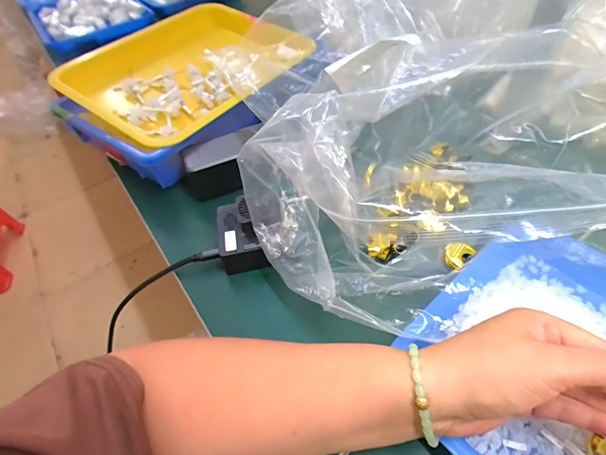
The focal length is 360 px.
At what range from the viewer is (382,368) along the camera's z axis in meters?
0.22

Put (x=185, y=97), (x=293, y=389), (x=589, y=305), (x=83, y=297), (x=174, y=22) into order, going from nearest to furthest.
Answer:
(x=293, y=389) → (x=589, y=305) → (x=185, y=97) → (x=174, y=22) → (x=83, y=297)

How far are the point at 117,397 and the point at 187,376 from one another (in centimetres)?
4.3

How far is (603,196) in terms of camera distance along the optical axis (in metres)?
0.23

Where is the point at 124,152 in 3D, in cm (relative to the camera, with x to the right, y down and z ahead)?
(-22.2, -9.4, 45.1)

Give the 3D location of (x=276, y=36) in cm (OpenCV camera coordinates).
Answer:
(-4.1, -29.5, 56.0)

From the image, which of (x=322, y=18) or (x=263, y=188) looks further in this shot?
(x=322, y=18)

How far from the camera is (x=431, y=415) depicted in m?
0.21

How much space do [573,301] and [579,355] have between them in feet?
0.47

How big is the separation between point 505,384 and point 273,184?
0.24m

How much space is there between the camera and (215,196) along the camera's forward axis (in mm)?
450

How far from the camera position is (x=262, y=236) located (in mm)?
343

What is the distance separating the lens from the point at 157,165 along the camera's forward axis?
43.0cm

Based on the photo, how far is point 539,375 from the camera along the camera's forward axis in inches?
7.62

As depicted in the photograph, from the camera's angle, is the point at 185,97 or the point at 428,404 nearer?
the point at 428,404

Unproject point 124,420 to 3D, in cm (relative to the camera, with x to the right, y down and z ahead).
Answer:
(-10.9, 11.8, 22.4)

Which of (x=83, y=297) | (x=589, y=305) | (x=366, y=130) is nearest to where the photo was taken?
(x=589, y=305)

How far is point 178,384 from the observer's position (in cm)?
24.1

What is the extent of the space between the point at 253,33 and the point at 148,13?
0.46 metres

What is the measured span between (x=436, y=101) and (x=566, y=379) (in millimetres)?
384

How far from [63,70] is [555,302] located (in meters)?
0.65

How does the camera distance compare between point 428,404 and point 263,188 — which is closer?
point 428,404

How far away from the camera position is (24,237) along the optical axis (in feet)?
4.61
